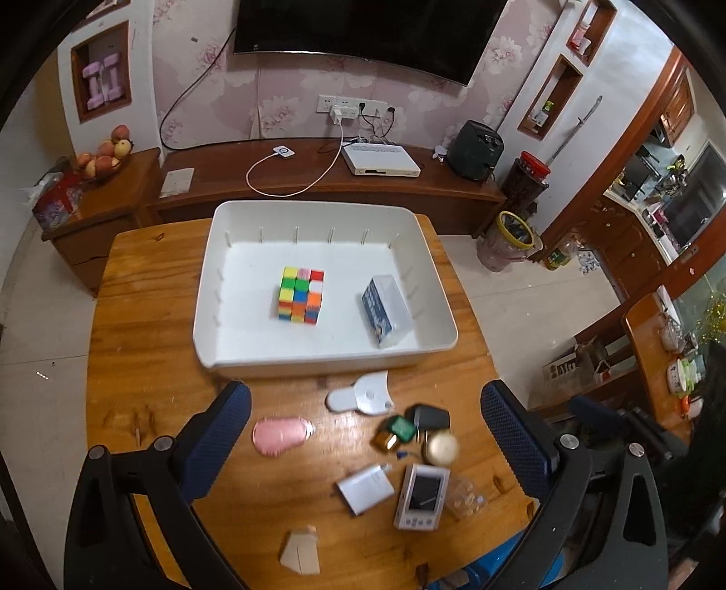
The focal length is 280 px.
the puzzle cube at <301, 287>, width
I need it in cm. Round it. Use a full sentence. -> Width-wise, the puzzle cube at <301, 287> comes in at 5 centimeters.
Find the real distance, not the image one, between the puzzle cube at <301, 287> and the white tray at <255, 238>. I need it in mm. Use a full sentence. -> The Euclidean distance from the puzzle cube at <301, 287> to the white tray at <255, 238> measures 148 millimeters.
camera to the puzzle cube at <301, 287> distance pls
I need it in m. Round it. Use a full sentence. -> The estimated depth of the puzzle cube at <301, 287> from the camera is 0.35 meters.
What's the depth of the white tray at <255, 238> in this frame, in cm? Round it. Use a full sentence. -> From the viewpoint of this photo, the white tray at <255, 238> is 42 centimeters away.
